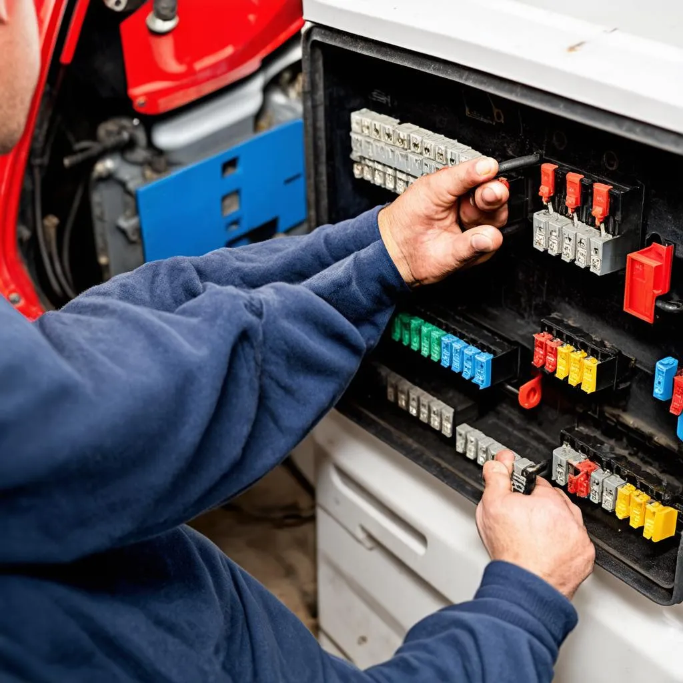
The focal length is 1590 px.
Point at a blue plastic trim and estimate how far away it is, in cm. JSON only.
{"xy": [206, 188], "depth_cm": 180.4}
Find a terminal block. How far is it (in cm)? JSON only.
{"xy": [399, 151], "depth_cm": 148.7}
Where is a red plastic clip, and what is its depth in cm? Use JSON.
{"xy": [647, 279], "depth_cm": 131.8}
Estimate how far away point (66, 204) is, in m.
1.810
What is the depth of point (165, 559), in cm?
127.8
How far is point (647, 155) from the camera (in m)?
1.315
